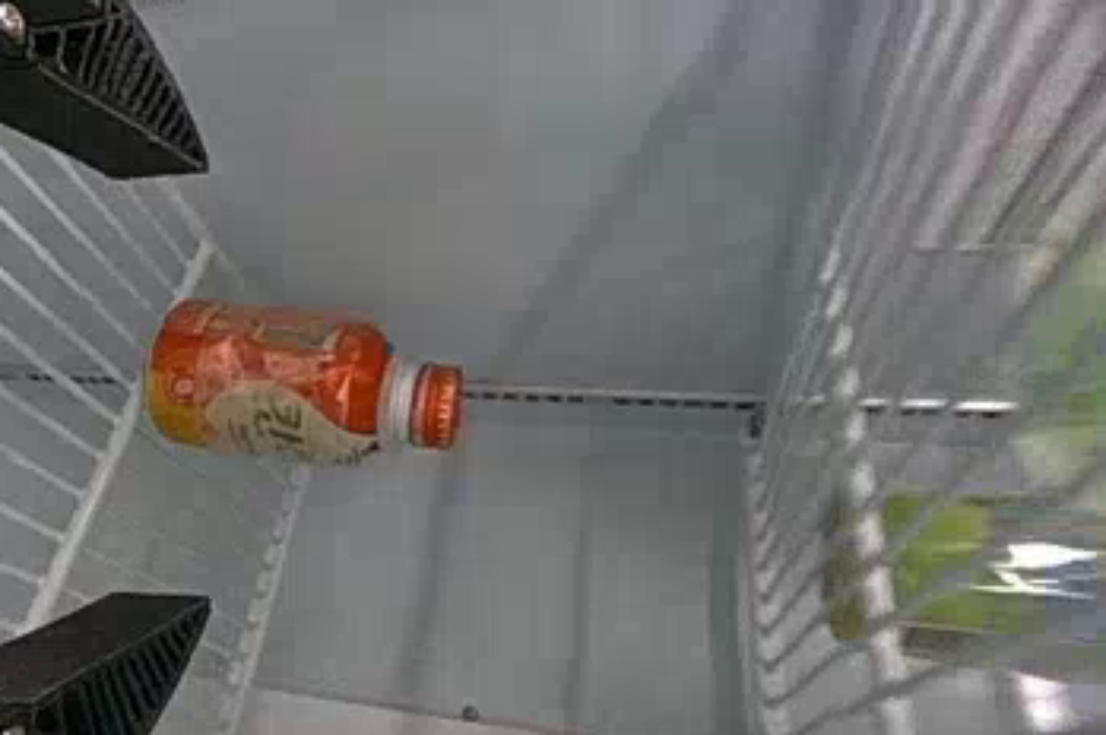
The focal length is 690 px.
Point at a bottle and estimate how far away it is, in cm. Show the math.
Position in the image: (280, 381)
Edges: (151, 365), (461, 407)
Size in the image = √((461 − 151)² + (407 − 365)²) = 313 px
True size ≈ 12.8 cm
Distance from the camera = focal length × true size / size in the image = 690 × 12.8 / 313 = 28.2 cm
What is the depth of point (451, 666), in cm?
39.6
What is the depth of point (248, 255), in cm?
35.9
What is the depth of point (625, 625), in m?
0.39
